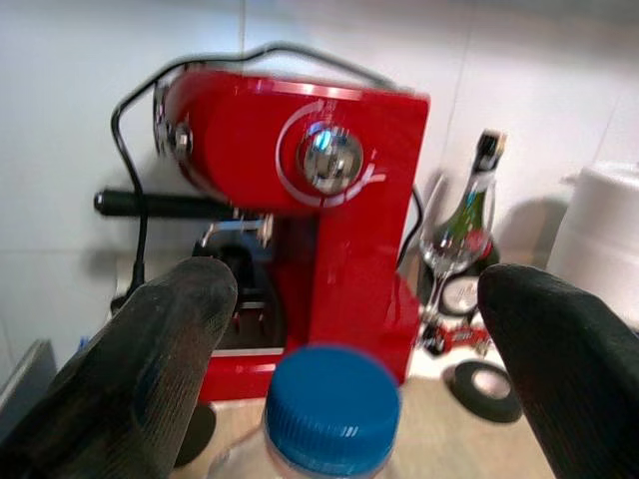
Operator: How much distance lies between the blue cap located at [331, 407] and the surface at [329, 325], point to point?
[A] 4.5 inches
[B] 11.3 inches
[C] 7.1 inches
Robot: B
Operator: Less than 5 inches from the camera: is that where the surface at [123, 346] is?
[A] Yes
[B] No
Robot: A
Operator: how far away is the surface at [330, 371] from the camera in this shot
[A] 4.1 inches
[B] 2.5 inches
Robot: A
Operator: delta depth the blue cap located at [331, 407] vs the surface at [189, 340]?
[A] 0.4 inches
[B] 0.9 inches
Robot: B
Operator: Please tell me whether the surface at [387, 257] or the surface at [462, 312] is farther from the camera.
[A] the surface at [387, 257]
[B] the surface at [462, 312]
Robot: B
